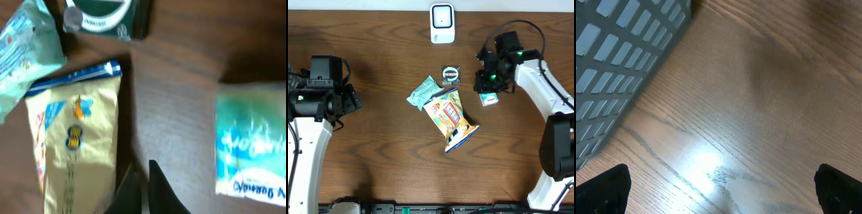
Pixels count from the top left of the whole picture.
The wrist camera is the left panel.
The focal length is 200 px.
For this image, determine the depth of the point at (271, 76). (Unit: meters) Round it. In this image, the depth of the point at (271, 76) is roughly 0.13 m.
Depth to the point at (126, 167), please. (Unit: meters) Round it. The point at (126, 167) is at a depth of 0.20 m.
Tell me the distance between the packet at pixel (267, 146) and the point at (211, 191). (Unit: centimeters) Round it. The segment joining the packet at pixel (267, 146) and the point at (211, 191) has a length of 8 cm.
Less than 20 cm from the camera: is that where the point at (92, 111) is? yes
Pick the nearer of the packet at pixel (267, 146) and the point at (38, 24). Looking at the packet at pixel (267, 146) and the point at (38, 24), the camera sits closer to the packet at pixel (267, 146).
